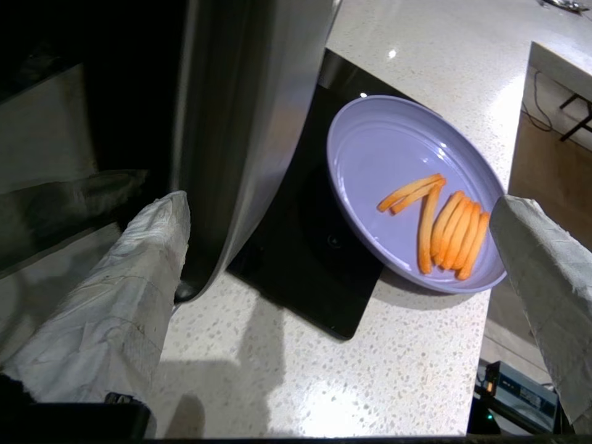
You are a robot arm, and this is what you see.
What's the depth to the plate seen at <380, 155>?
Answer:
37.4 cm.
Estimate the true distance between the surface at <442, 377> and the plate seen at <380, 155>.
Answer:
19.9 cm.
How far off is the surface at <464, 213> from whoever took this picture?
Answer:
37.0 cm.
